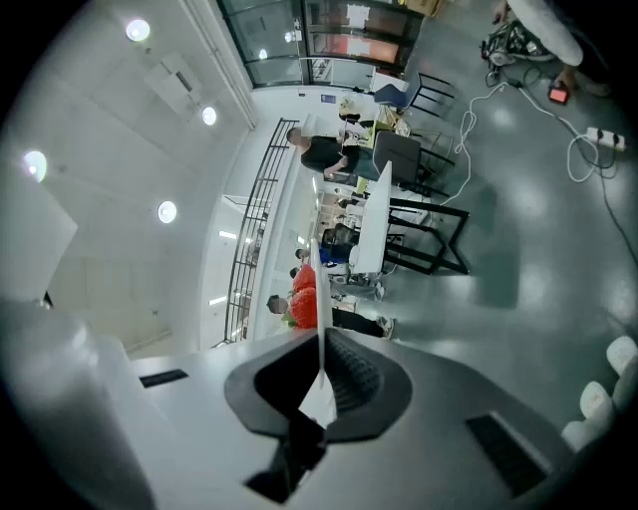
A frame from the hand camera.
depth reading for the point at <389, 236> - 2.24 m
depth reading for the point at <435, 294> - 1.18 m
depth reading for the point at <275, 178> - 4.31 m
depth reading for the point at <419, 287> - 1.47 m
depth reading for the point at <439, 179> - 1.30 m
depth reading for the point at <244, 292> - 4.26 m
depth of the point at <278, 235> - 4.04 m
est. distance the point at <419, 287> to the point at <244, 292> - 4.51 m
